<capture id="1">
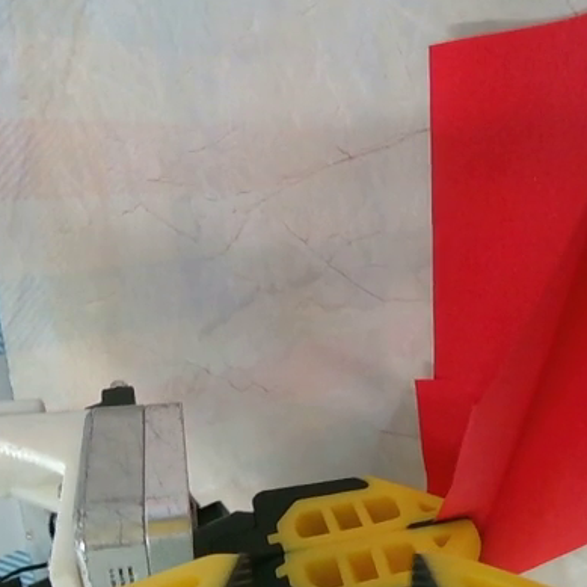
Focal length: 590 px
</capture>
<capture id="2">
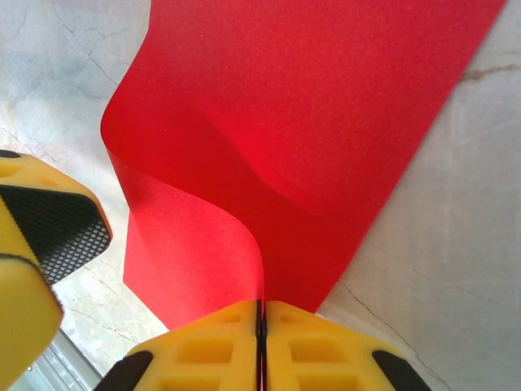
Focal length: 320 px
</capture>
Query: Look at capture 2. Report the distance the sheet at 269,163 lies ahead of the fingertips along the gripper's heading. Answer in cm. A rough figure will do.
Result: 2 cm
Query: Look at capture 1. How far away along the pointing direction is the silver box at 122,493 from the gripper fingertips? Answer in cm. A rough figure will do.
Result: 3 cm
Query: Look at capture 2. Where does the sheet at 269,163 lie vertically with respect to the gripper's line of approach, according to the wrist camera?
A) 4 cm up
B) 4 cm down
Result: A)
